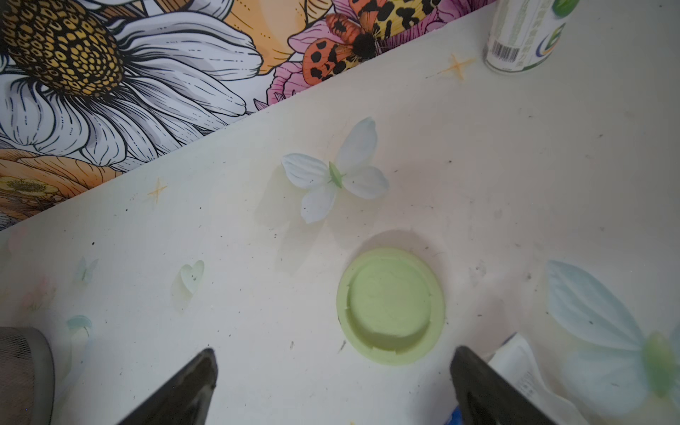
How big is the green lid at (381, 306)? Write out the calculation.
True size ≈ 8.1 cm
Opposite edges: (336, 306), (444, 306)
Size in the image = 444 - 336 = 108 px
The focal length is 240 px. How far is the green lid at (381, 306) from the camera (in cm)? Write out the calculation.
Distance from the camera = focal length * true size / size in the image = 240 * 8.1 / 108 = 18.0 cm
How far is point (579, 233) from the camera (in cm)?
15.9
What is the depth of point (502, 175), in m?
0.18
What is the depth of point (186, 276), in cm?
26.6
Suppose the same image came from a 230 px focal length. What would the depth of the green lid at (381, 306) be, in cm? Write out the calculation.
Distance from the camera = focal length * true size / size in the image = 230 * 8.1 / 108 = 17.2 cm
